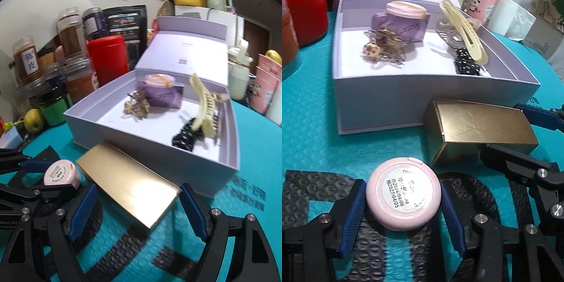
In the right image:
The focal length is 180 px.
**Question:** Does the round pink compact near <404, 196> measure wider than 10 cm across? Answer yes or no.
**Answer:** no

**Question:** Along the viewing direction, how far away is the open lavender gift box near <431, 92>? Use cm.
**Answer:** ~13.2 cm

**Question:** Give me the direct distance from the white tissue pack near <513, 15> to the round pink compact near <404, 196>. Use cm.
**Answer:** ~53.7 cm

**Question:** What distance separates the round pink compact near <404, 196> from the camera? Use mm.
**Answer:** ~102 mm

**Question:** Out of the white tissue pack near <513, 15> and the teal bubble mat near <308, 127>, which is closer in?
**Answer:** the teal bubble mat

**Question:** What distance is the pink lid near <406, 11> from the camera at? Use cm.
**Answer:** ~18.4 cm

